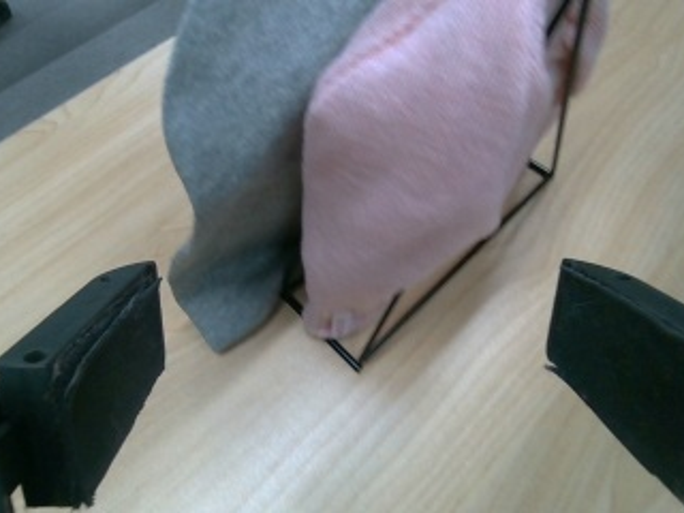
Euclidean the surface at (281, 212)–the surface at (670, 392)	183 millimeters
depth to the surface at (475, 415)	250 millimeters
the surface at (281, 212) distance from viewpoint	231 millimeters
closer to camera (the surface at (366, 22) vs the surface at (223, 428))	the surface at (366, 22)
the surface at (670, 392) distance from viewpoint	71 millimeters
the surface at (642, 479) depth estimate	235 millimeters
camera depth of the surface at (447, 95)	149 millimeters
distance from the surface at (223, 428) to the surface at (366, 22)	208 millimeters
